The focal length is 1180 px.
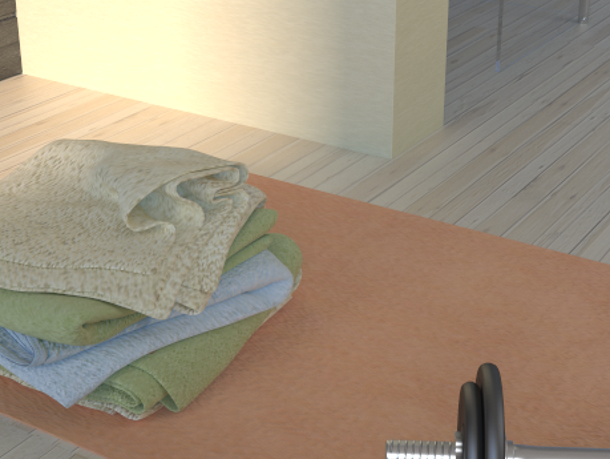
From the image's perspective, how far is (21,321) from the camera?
1.30 metres

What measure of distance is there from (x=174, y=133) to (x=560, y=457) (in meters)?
1.22

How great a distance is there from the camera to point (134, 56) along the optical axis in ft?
7.47

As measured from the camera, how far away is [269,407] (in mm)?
1357

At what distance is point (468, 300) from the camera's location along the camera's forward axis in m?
1.58

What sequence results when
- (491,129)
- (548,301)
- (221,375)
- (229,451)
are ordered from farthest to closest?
(491,129)
(548,301)
(221,375)
(229,451)

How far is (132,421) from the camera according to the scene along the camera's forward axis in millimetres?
1336

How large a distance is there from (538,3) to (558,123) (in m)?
0.44

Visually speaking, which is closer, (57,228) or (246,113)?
(57,228)

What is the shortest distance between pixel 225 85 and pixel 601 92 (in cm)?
77

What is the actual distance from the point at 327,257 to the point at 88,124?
27.6 inches

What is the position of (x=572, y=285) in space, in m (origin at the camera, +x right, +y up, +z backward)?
(0.37, -0.08, -1.61)

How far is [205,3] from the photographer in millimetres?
2137

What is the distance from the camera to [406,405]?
1358 mm

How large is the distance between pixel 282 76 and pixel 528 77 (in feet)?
2.02

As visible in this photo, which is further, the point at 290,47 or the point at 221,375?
the point at 290,47

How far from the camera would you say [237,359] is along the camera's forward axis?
57.1 inches

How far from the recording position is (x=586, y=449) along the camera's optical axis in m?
1.10

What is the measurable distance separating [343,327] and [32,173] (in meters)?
0.45

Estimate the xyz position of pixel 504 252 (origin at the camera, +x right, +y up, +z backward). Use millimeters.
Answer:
(290, -33, -1707)

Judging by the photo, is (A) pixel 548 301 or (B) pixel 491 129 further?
(B) pixel 491 129

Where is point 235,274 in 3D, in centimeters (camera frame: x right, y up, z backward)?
(-8, -5, -143)

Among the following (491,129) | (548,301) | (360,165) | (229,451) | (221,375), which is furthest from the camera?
(491,129)
